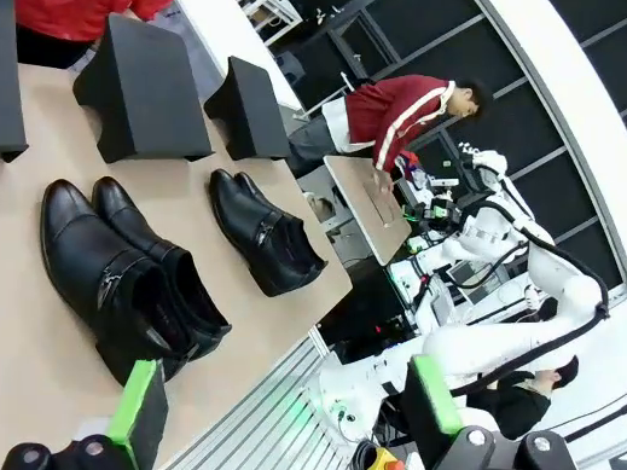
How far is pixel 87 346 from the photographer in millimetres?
435

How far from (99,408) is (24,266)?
17.7 centimetres

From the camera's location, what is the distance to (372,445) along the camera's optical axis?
109.8cm

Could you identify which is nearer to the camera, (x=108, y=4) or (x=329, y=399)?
(x=108, y=4)

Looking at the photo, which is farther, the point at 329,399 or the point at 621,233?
the point at 621,233

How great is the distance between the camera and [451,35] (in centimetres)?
419.5

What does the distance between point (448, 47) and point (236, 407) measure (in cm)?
445.8

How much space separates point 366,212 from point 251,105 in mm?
1343

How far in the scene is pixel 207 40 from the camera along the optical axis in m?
1.207

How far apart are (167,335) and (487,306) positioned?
329.8 cm

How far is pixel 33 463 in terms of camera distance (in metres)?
0.079

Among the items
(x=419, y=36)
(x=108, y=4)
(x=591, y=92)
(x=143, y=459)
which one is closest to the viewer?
(x=143, y=459)

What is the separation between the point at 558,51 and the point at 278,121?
3917mm

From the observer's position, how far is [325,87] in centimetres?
490.6

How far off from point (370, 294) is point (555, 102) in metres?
3.143

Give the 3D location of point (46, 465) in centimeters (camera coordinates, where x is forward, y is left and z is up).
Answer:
(8.0, 6.3, -5.5)

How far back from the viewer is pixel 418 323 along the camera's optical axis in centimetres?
215.9

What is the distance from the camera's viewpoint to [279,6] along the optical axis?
12.139 ft

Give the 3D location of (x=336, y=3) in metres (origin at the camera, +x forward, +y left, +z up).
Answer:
(4.589, -0.294, 2.680)

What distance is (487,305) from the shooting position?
3330mm

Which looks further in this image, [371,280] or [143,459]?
[371,280]

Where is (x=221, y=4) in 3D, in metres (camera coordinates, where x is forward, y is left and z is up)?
(1.517, 0.345, 0.900)

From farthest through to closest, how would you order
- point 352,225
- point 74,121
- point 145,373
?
point 352,225
point 74,121
point 145,373
